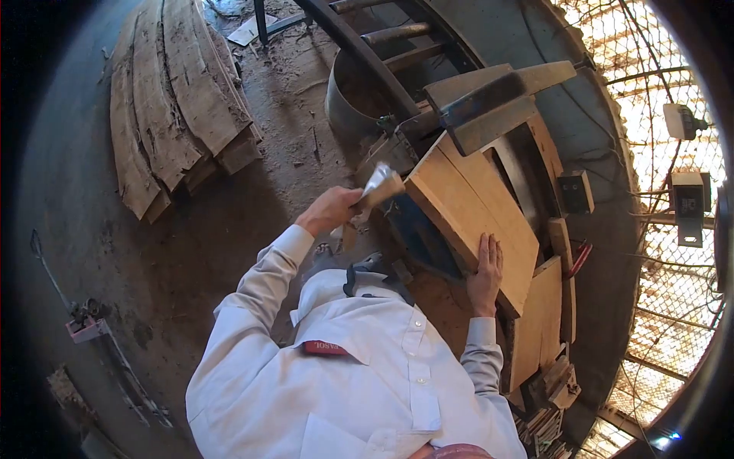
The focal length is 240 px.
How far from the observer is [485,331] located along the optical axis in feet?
1.53

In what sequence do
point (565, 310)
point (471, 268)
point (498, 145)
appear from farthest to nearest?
point (565, 310), point (498, 145), point (471, 268)

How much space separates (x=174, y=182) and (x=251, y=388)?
4.375ft

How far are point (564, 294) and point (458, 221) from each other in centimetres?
74.3

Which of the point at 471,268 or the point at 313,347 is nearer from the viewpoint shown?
the point at 313,347

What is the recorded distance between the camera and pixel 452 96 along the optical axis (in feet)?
1.47

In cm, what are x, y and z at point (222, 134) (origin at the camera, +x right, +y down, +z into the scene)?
(-79.1, -55.6, 93.8)

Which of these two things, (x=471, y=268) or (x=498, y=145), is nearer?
(x=471, y=268)

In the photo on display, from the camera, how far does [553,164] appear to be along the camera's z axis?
0.76m

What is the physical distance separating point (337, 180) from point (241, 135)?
2.162 ft

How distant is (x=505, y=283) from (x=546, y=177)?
454 millimetres

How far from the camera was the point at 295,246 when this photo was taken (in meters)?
0.43

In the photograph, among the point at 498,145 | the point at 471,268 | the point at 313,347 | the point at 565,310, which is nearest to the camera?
the point at 313,347

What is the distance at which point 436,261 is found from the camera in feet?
3.31

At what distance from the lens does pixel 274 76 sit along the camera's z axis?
48.87 inches

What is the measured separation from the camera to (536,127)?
28.10 inches

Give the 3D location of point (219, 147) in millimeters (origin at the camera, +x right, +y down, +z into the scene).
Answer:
(-812, -492, 959)

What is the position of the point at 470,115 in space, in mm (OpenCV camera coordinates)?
(197, -257, 401)

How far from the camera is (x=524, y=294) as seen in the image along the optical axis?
23.67 inches

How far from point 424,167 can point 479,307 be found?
337 millimetres

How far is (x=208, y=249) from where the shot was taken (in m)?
1.05

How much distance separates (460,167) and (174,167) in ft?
4.53
